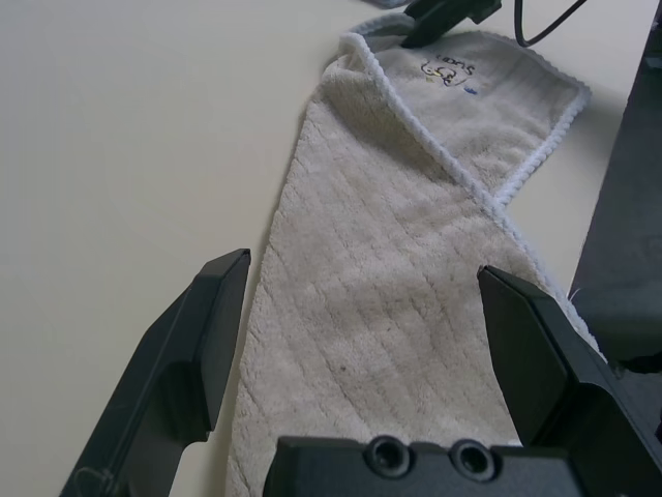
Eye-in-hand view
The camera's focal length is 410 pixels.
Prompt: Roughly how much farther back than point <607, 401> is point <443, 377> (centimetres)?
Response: 11.0 centimetres.

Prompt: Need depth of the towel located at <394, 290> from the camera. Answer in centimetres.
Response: 20.7 centimetres.

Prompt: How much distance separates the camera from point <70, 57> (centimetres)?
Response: 32.0 centimetres.

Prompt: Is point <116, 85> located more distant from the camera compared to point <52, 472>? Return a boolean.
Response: True

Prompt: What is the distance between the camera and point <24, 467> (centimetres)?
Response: 17.2 centimetres.

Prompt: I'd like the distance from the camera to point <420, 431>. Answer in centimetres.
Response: 17.0 centimetres.

